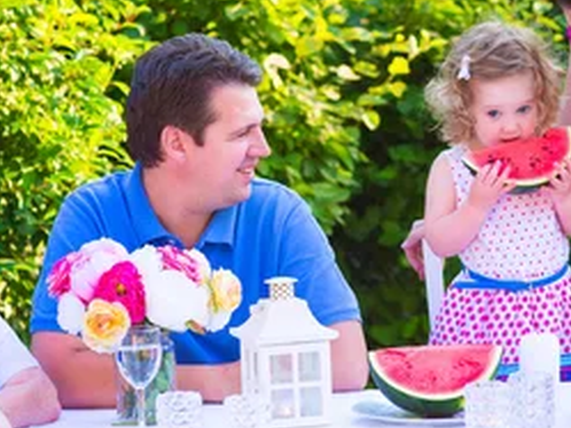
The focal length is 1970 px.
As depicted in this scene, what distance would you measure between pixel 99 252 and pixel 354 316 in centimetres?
75

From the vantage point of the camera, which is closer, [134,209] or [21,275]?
[134,209]

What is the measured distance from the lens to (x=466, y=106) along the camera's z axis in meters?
4.48

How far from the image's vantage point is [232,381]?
3.92 metres

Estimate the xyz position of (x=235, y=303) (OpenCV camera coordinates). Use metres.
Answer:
(-0.09, 0.16, 3.59)

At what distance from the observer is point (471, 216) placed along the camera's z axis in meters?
4.32

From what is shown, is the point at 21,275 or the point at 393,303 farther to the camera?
the point at 393,303

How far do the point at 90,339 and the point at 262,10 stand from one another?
2.49 m

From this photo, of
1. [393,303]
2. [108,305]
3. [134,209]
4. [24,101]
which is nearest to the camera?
[108,305]

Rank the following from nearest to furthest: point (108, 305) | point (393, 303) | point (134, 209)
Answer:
point (108, 305) < point (134, 209) < point (393, 303)

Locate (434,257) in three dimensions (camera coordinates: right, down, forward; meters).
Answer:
(0.34, 0.10, 4.55)

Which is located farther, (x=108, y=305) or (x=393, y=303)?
(x=393, y=303)

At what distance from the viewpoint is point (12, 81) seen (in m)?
5.12

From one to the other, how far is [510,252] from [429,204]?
22 cm

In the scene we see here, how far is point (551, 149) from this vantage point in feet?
14.3

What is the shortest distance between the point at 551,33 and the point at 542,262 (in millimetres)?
2612

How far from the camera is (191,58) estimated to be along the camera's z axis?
4095 mm

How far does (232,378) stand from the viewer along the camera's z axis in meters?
3.92

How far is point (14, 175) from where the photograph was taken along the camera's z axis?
16.8ft

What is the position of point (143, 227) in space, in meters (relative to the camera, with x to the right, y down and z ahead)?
(-0.29, 0.03, 4.11)

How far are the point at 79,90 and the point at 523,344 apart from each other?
2042 mm

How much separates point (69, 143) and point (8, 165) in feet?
0.56

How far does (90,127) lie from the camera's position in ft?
17.1
